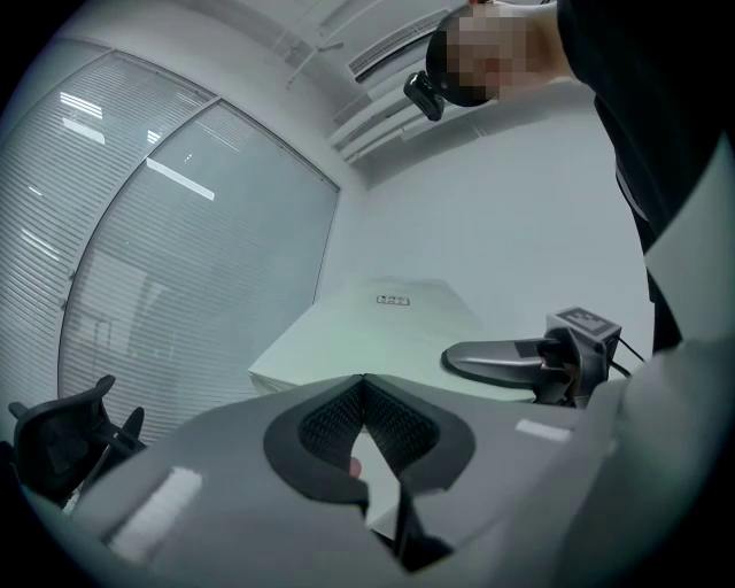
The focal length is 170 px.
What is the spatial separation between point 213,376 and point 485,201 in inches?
59.50

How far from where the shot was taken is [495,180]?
29.35 inches

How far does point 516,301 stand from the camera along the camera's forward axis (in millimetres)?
579

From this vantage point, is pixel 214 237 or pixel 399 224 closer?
pixel 214 237

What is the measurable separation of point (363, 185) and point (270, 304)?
134.6cm

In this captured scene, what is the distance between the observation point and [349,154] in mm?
1235

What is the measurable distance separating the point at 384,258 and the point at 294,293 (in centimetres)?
59.2

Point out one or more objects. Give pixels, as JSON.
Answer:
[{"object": "folder", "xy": [369, 326]}]

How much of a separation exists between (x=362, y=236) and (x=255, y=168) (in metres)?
0.86

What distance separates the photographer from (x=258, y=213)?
2.431 ft

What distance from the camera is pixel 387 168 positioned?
1411 mm

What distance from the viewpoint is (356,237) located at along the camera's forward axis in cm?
132.2

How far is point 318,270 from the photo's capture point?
1.02 m

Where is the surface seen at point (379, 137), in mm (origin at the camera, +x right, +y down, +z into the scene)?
(111, -1219, 1093)

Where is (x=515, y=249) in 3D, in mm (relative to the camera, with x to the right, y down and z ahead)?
(672, -189, 625)

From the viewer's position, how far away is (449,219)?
88.4cm

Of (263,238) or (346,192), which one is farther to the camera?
(346,192)
